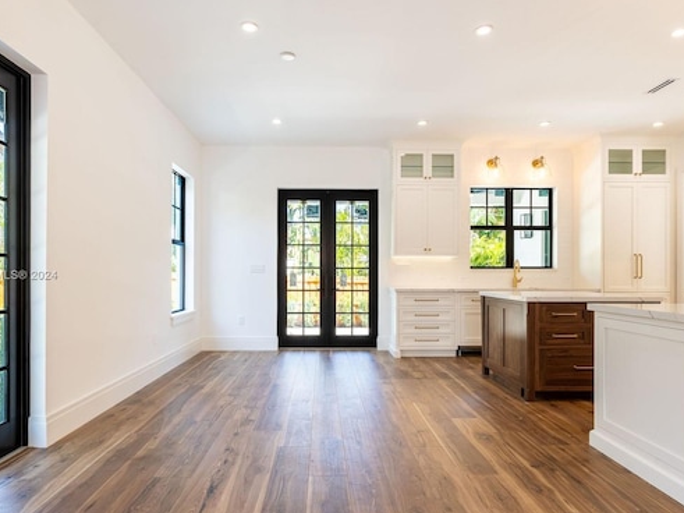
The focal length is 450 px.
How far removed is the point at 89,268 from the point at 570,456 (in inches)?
126

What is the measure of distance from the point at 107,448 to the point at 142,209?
2.18 m

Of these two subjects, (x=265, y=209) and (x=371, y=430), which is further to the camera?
(x=265, y=209)

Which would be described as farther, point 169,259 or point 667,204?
point 667,204

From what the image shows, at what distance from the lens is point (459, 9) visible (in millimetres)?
2965

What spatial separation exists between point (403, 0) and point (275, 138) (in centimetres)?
320

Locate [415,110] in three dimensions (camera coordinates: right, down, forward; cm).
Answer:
(76, -152, 484)

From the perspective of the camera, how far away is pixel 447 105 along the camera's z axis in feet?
15.4

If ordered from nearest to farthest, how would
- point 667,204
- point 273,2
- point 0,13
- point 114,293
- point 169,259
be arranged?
1. point 0,13
2. point 273,2
3. point 114,293
4. point 169,259
5. point 667,204

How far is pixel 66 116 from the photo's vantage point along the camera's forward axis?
2.80m

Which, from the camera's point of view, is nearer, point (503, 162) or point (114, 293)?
point (114, 293)

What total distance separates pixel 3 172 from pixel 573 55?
13.0 ft

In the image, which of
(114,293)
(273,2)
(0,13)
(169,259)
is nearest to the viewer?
(0,13)

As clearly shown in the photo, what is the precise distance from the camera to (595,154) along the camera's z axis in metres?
5.85

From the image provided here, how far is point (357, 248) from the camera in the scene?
627 cm

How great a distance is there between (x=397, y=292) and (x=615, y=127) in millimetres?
3141

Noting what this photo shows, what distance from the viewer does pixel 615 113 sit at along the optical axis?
497cm

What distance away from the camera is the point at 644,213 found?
18.8 feet

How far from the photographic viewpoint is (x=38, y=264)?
2545mm

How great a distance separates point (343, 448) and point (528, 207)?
4.95 m

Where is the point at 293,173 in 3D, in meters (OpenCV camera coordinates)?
(-0.67, -1.12, 6.19)

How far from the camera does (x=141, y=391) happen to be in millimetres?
3775

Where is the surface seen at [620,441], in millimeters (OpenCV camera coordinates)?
(1493, 995, 2448)
